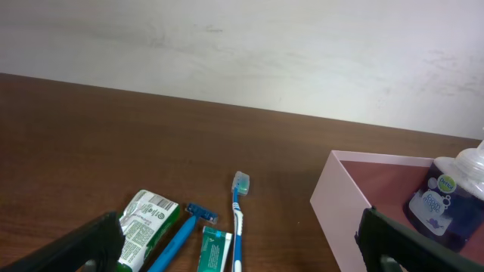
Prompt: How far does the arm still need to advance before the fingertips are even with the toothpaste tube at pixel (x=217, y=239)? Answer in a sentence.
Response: Along where the gripper points, the separation between its tips and the toothpaste tube at pixel (x=217, y=239) is 12.3 cm.

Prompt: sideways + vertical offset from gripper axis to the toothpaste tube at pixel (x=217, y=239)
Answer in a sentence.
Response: Aligning the claw with the toothpaste tube at pixel (x=217, y=239) in the end effector's frame takes 2.8 cm to the left and 14.9 cm down.

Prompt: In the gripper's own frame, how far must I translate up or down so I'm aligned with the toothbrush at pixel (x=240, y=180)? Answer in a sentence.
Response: In gripper coordinates, the vertical correction needed to align with the toothbrush at pixel (x=240, y=180) is 14.4 cm down.

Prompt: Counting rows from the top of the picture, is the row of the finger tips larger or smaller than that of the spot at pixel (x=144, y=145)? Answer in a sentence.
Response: The row number is larger for the finger tips.

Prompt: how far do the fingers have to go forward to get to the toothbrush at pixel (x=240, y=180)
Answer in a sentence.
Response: Depth-wise, along the approach, the toothbrush at pixel (x=240, y=180) lies in front of the fingers by 22.4 cm.

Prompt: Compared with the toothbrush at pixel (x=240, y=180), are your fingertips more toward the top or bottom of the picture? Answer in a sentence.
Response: The fingertips are nearer the bottom of the picture than the toothbrush at pixel (x=240, y=180).

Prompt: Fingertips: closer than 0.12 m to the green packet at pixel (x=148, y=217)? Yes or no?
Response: no

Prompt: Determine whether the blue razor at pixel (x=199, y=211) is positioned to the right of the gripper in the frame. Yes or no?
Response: no

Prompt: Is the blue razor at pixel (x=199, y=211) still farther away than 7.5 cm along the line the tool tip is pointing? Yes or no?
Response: yes

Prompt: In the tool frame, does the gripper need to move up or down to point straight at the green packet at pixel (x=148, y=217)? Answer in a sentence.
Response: For pointing at the green packet at pixel (x=148, y=217), the required vertical shift in the tool frame is down.

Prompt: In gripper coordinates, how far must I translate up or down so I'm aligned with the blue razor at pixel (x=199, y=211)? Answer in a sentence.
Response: The TCP, moving up or down in the gripper's frame to center on the blue razor at pixel (x=199, y=211), needs to go 14.3 cm down.

